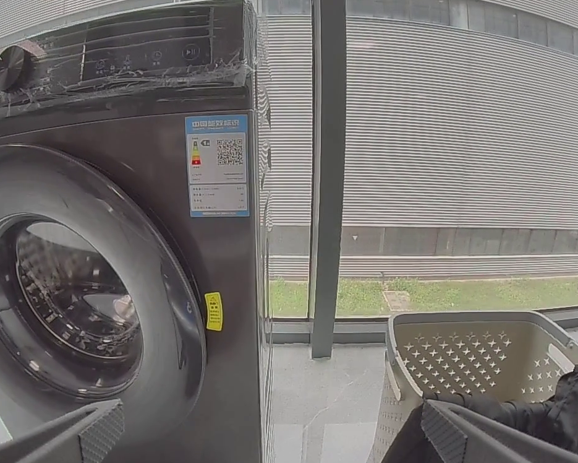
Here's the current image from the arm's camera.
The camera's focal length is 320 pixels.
(1) How far is the point at (301, 296) from the point at (306, 288)? Measure in cm. Digits only.
Solution: 3.3
(2) How far is the point at (358, 366) from the point at (188, 296)? Measure in cm. Digits only.
Solution: 80.3
(3) How far is the point at (515, 374) from the point at (489, 25)? Measure in cm. Digits only.
Solution: 101.2
(4) Quick one: depth of the point at (301, 296)? Measure in cm. Digits only.
Solution: 107.2
(5) depth from camera for the point at (358, 366)
Measure in cm. Digits only.
Solution: 96.1
